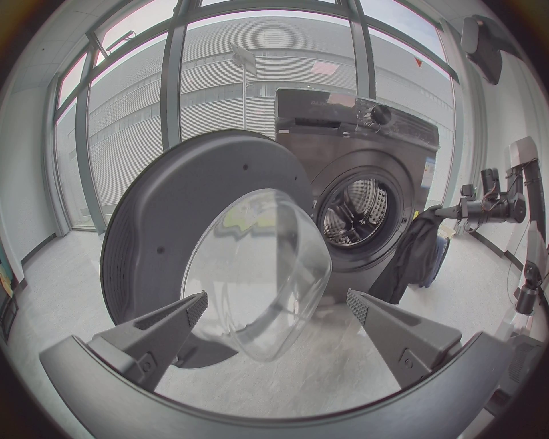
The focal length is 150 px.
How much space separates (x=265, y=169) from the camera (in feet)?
0.665

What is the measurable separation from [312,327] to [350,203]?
64.1 cm

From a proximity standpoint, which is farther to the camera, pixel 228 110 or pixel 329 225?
pixel 228 110

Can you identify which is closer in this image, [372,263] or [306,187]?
[306,187]

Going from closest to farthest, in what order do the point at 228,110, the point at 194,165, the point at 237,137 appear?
the point at 194,165 → the point at 237,137 → the point at 228,110

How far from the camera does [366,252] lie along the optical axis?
513 mm

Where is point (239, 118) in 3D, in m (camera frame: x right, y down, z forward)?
(-0.263, -0.763, 0.978)

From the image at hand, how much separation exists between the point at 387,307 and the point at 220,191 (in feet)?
0.564

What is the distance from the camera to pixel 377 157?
1.207 feet

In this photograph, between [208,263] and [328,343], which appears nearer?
[208,263]

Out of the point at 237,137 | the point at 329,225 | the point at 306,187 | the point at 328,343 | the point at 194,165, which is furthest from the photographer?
the point at 329,225

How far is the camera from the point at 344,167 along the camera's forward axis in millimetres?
388

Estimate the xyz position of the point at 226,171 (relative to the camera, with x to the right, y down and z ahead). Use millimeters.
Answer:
(-52, -53, 154)

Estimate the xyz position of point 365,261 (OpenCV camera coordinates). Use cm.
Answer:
(37.0, 17.2, 52.9)

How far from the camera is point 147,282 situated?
0.108m

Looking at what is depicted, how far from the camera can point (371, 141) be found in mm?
342

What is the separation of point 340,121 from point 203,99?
1170 millimetres

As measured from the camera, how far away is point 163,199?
109 mm

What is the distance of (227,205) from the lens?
0.168m

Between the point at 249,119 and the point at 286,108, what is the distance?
0.846m

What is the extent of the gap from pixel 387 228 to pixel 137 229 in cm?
68.1

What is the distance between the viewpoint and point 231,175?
0.161 metres

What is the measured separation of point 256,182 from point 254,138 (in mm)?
58
